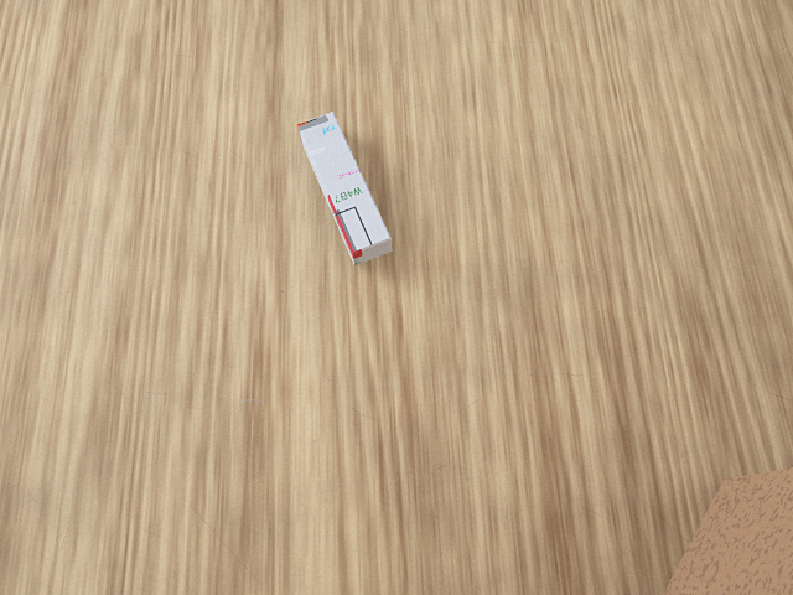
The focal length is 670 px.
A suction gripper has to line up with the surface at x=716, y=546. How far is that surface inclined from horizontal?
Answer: 90 deg
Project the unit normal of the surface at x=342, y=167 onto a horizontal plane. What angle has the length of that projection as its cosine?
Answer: 90 deg
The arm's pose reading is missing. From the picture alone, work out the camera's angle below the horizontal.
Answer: 70 deg
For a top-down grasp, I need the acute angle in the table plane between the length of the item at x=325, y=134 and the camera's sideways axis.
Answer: 67 deg
